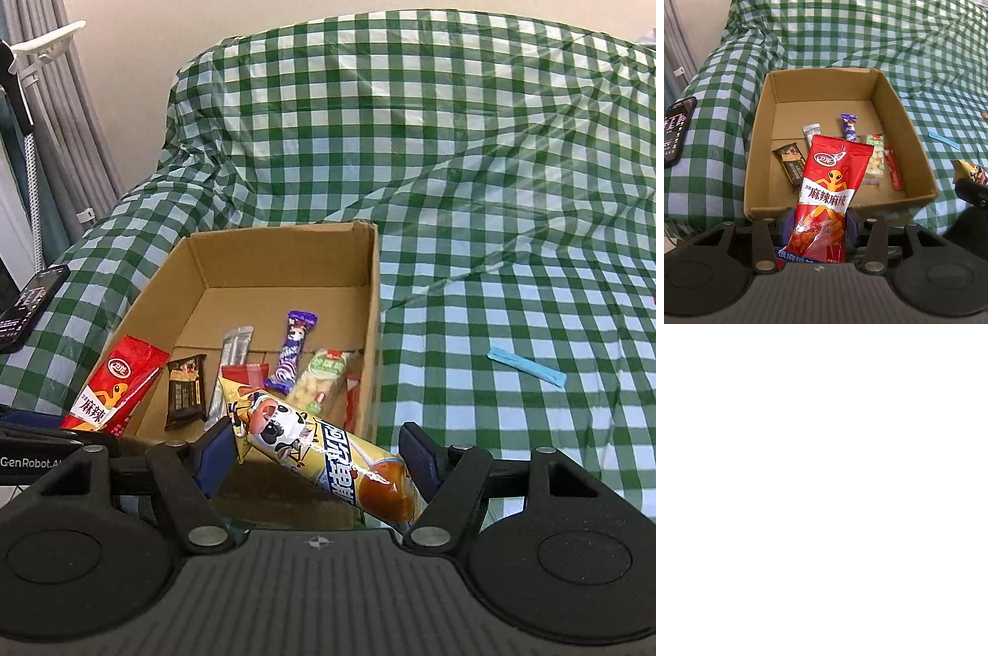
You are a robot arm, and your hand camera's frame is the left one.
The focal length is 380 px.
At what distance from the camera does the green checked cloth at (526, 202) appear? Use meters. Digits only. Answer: 0.586
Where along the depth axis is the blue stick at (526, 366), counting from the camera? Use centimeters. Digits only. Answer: 42.0
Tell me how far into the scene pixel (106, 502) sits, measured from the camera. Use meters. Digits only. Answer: 0.060
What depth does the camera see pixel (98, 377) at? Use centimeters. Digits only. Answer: 22.2
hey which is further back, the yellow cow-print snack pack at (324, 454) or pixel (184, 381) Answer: pixel (184, 381)
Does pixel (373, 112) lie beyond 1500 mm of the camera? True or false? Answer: False
